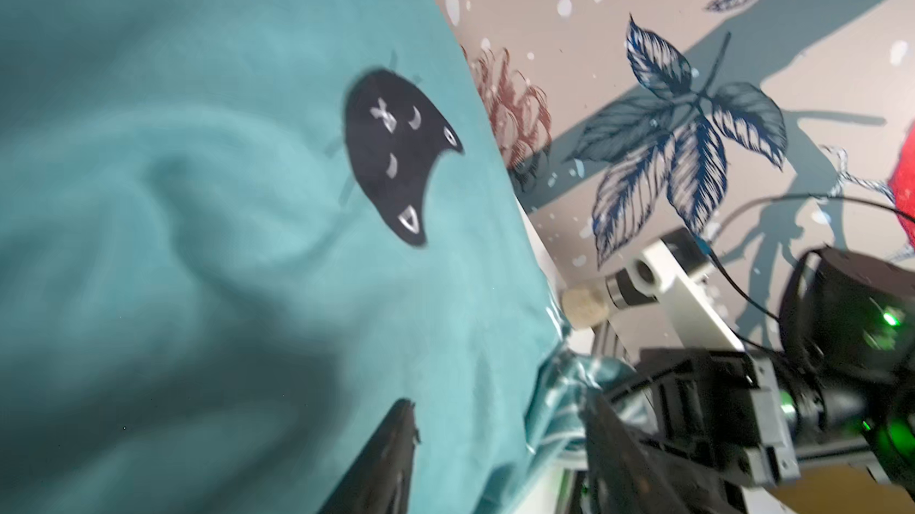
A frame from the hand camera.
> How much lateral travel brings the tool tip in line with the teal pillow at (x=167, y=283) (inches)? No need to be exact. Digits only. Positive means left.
3
